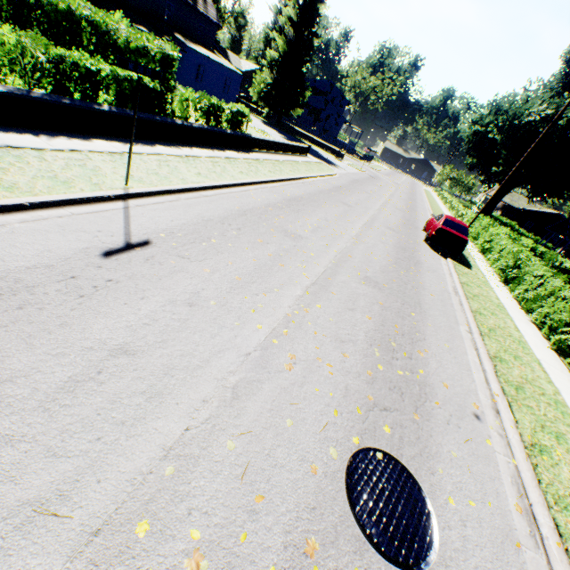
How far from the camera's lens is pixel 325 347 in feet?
16.1

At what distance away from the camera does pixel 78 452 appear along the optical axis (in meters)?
2.43

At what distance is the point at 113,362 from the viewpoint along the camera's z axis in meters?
3.18

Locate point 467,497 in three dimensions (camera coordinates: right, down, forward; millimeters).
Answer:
(2340, 2729, 3662)

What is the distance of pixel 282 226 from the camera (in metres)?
8.77

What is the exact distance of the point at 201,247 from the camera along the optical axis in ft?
19.4

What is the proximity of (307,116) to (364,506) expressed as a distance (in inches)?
2467

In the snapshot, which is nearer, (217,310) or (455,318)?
(217,310)

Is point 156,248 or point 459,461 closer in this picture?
point 459,461

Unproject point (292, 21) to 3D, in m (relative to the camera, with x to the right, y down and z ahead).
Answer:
(0.84, -29.04, 31.45)

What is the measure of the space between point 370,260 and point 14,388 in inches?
353

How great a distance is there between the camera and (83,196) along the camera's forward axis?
5434 millimetres

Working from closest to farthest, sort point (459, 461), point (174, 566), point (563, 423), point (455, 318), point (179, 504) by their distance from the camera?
point (174, 566) < point (179, 504) < point (459, 461) < point (563, 423) < point (455, 318)

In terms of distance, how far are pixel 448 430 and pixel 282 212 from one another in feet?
25.3

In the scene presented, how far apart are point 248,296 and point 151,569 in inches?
144

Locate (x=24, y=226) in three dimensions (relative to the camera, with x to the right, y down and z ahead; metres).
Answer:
(-3.96, -0.89, 4.33)

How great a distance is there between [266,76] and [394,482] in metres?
41.4

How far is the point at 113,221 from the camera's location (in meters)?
5.39

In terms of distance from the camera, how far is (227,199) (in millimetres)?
8781

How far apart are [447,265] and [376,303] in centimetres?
856

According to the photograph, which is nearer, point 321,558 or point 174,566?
point 174,566

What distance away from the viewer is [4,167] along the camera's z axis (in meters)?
5.14

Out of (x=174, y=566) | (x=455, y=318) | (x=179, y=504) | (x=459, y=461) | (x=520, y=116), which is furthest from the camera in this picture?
(x=520, y=116)
